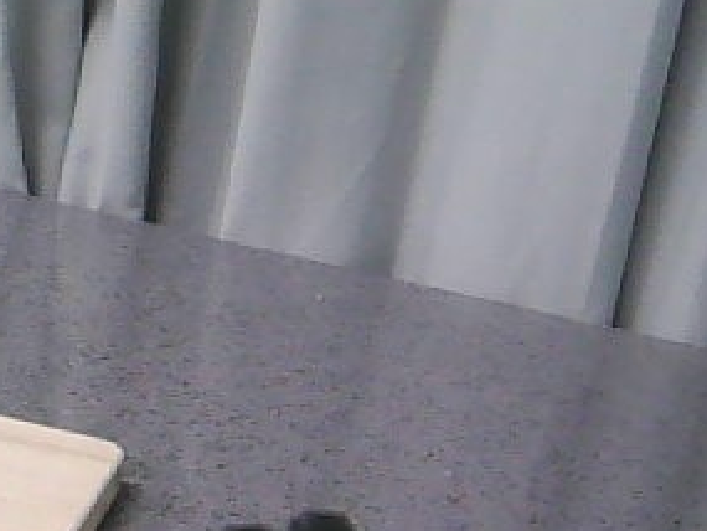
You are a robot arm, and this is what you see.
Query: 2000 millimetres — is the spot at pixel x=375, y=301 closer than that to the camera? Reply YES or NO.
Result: YES
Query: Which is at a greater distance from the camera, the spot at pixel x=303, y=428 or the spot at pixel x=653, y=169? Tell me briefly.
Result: Farther: the spot at pixel x=653, y=169
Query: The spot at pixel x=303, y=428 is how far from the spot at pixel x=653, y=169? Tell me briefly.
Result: My estimate is 302 millimetres.
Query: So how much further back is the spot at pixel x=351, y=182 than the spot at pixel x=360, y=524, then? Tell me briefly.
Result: Roughly 284 millimetres farther from the camera.
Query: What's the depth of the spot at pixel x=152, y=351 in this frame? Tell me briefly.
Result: Its depth is about 573 millimetres.
